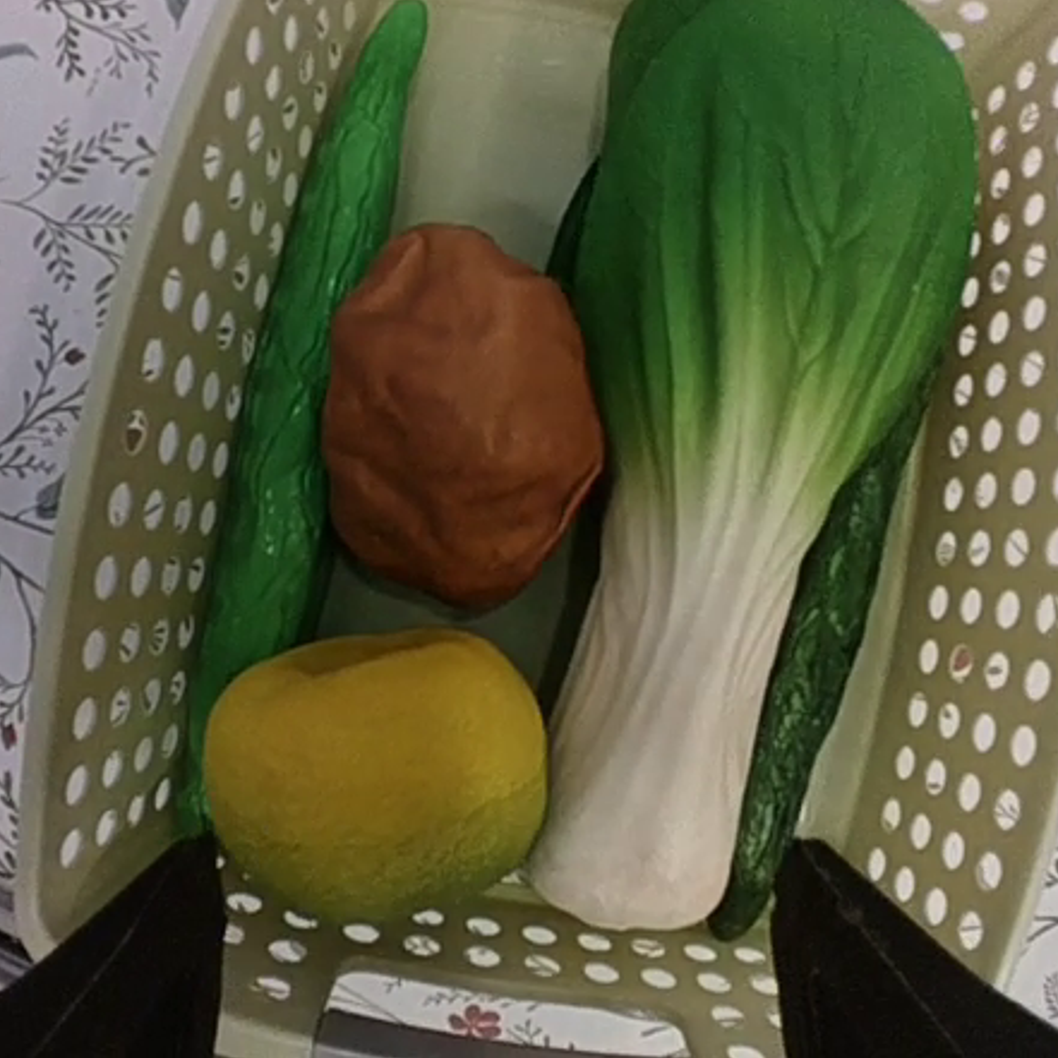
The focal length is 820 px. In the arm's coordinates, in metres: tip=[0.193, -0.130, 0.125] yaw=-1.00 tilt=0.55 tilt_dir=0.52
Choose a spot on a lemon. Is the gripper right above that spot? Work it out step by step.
Lemon: pixel (373, 761)
Going straight down, the gripper lands at: (491, 782)
Offset right in the image ≈ -0.021 m
Offset up in the image ≈ 0.005 m
Image right, in the arm's axes = (cos(yaw), sin(yaw)) = (cos(-1.00), sin(-1.00)) = (0.540, -0.841)
Image up, in the arm's axes = (-sin(yaw), cos(yaw)) = (0.841, 0.540)
Move = offset right × image right + offset up × image up = -0.021 × (0.540, -0.841) + 0.005 × (0.841, 0.540) = (-0.007, 0.020) m
New position = tip + move = (0.193, -0.130) + (-0.007, 0.020) = (0.186, -0.110) m
Distance to move = √((-0.007)² + 0.020²) = 0.021 m
Lined up (within 0.02 m)? 0.021 ≥ 0.02, so no
